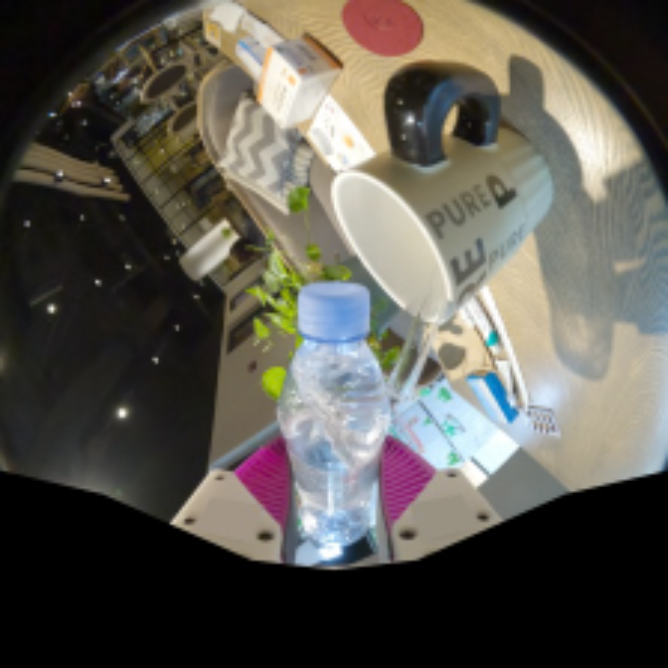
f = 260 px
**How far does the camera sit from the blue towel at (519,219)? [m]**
No blue towel in view, so I can't say.

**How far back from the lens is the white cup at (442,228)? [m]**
0.08 m

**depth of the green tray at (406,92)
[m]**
There isn't a green tray in this view.

